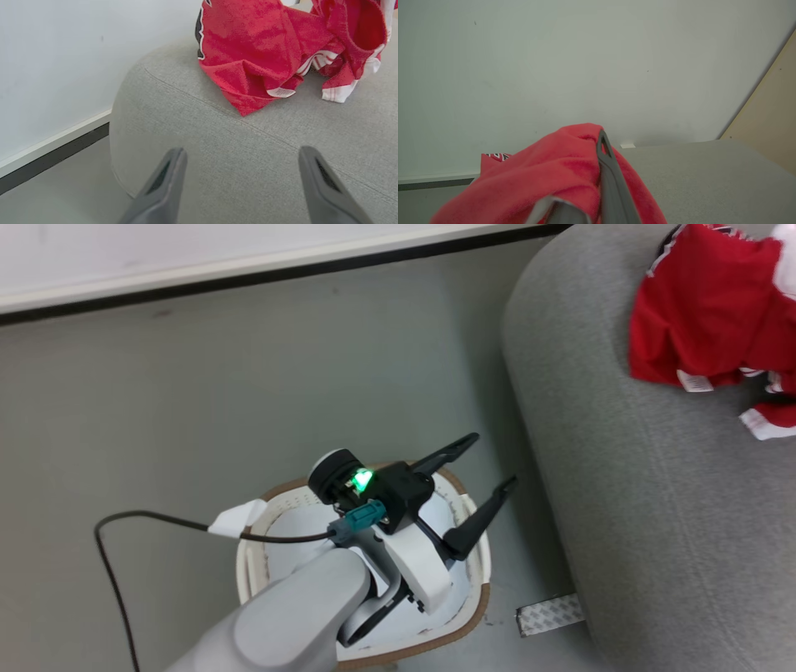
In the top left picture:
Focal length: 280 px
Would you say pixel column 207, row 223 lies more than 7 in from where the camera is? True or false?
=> true
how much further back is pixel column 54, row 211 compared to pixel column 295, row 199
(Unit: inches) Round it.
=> 11
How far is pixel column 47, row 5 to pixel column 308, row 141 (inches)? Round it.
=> 19
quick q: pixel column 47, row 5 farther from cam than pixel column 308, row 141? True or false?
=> true
